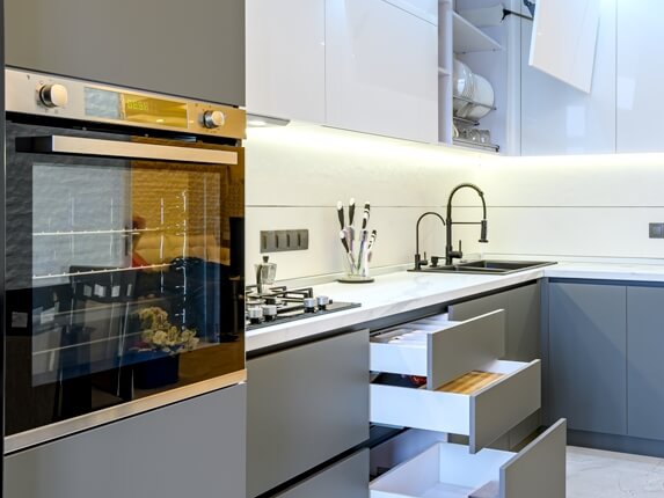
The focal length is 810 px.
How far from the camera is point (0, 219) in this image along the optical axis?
3.37 ft

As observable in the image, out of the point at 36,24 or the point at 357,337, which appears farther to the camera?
the point at 357,337

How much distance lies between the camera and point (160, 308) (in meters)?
1.39

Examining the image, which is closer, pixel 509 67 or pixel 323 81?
pixel 323 81

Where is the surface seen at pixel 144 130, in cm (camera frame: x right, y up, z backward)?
(-31, 20, -135)

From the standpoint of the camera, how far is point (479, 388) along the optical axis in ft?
8.14

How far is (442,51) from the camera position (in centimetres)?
343

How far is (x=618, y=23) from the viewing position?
3.96 metres

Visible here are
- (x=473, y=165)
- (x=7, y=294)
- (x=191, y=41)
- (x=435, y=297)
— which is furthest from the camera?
(x=473, y=165)

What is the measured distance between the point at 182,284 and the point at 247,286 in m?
1.21

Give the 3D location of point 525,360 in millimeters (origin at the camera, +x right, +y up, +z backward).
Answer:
(879, -507, -3669)

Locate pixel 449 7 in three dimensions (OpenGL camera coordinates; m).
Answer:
(0.50, 1.04, -3.44)

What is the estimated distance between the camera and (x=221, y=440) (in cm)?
152

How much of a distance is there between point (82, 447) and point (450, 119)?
2486 millimetres

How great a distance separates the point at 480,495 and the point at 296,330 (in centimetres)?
92

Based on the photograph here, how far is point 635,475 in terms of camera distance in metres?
3.39

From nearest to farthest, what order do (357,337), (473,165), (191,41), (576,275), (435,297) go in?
(191,41) → (357,337) → (435,297) → (576,275) → (473,165)

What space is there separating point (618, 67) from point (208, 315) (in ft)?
10.3

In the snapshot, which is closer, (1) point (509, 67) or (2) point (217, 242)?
(2) point (217, 242)

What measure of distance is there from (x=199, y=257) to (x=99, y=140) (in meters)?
0.31

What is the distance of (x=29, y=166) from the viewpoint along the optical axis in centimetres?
114

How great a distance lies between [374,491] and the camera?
231cm

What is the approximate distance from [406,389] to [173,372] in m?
1.00
